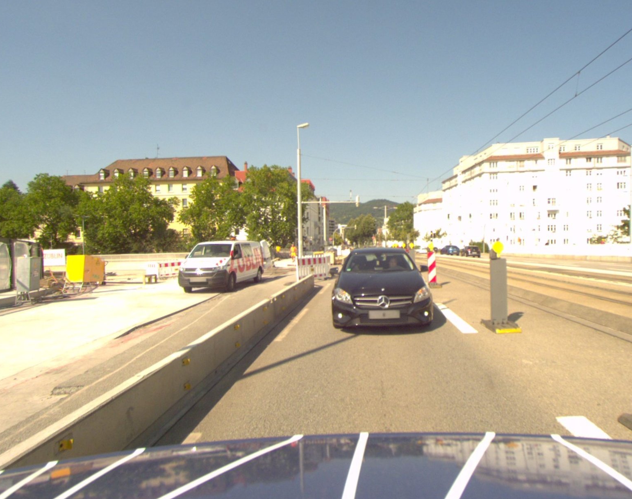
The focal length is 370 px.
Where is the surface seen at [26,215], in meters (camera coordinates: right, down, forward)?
(-49.66, -5.90, 73.02)

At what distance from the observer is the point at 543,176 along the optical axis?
2834 inches

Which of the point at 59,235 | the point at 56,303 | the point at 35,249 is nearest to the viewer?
the point at 56,303

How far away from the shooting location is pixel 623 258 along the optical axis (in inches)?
1018

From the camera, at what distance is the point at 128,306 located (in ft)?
41.7

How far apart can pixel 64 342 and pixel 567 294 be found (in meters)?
11.5

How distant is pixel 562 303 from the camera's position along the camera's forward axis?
7.70 meters

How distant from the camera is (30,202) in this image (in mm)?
75486

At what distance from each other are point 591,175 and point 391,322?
8556 centimetres

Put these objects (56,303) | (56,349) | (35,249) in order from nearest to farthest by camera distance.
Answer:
(56,349) → (56,303) → (35,249)

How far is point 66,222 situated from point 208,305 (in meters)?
74.3

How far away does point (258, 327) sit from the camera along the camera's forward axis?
21.3 ft

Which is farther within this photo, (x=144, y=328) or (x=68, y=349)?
(x=144, y=328)

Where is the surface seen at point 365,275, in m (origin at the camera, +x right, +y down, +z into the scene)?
(1.17, 0.58, 8.26)

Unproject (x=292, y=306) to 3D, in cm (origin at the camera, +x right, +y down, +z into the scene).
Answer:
(-49, 142, 950)

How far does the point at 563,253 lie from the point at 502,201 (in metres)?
43.5

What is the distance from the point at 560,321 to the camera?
670cm

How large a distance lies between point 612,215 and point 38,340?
293 feet

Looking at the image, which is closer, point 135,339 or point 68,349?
point 68,349

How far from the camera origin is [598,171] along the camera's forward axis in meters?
68.6

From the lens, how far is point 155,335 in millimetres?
8271

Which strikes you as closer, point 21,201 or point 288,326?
point 288,326

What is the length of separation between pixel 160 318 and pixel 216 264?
14.0 feet
